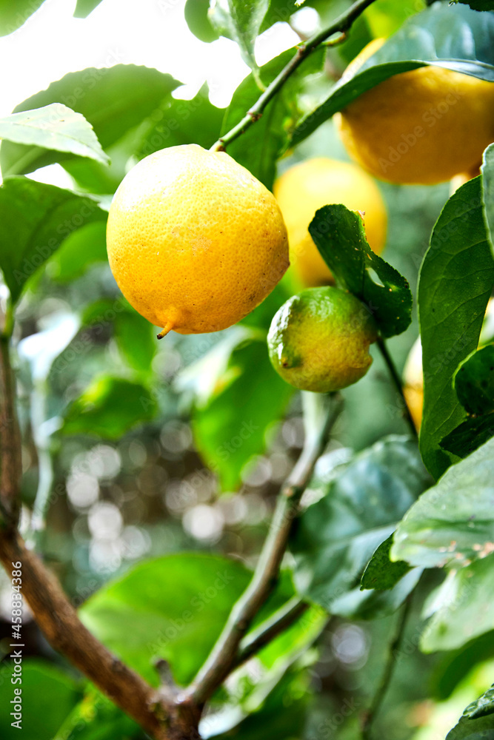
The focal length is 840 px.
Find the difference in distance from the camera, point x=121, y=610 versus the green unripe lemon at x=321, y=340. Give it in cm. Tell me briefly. About 17.9 cm further away.
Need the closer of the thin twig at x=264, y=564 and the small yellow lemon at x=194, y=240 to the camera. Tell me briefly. The small yellow lemon, by the look of it.
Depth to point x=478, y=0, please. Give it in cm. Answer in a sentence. That's 28.1 cm.
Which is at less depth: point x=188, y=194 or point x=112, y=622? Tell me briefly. Closer: point x=188, y=194
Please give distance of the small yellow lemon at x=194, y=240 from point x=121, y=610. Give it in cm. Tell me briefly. Around 26.5 cm.
